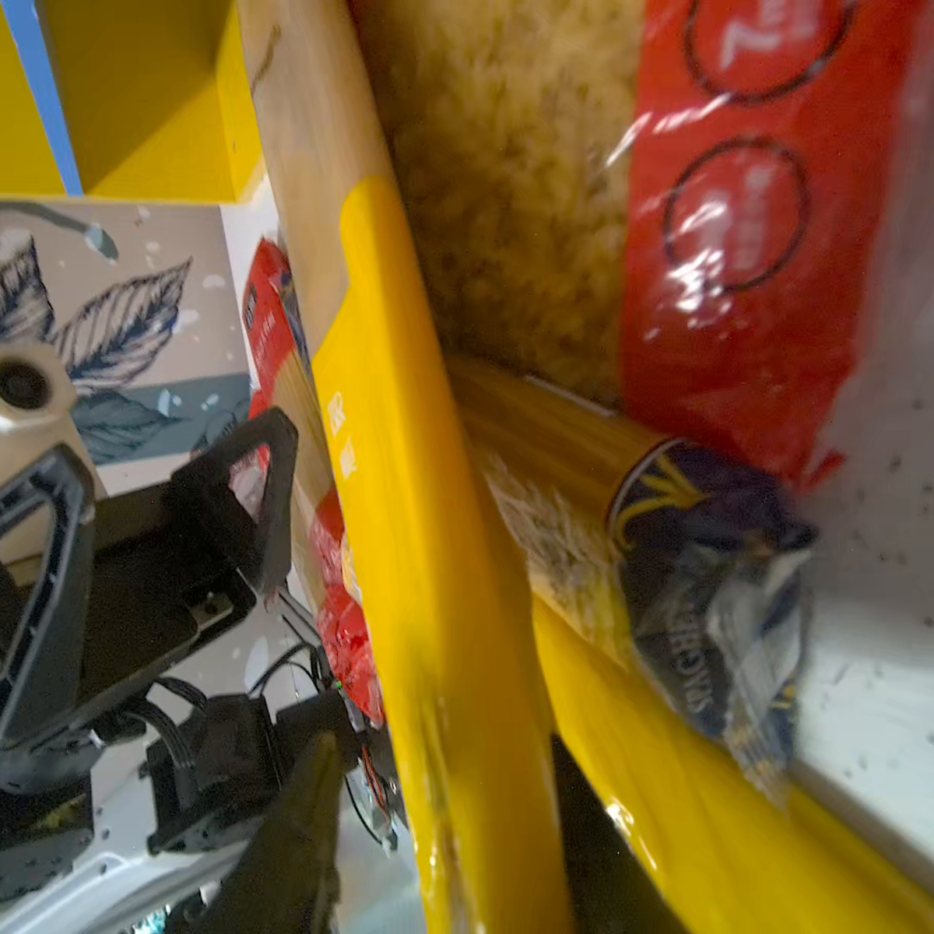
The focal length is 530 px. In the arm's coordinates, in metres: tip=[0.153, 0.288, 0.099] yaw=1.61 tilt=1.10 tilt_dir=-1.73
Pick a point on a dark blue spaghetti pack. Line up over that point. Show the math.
Dark blue spaghetti pack: at (700, 567)
Spot straight below the gripper: (637, 663)
Gap right in the image ~ 0.016 m
Gap up in the image ~ 0.032 m
Image right, in the arm's axes = (cos(yaw), sin(yaw)) = (cos(1.61), sin(1.61)) = (-0.039, 0.999)
Image up, in the arm's axes = (-sin(yaw), cos(yaw)) = (-0.999, -0.039)
Move = gap right * image right + gap up * image up = 0.016 * (-0.039, 0.999) + 0.032 * (-0.999, -0.039) = (-0.033, 0.015) m
Goal = tip + move = (0.153, 0.288) + (-0.033, 0.015) = (0.120, 0.303) m
Distance to move = sqrt((-0.033)**2 + 0.015**2) = 0.036 m
Lined up already (within 0.02 m)? 0.036 >= 0.02, so no
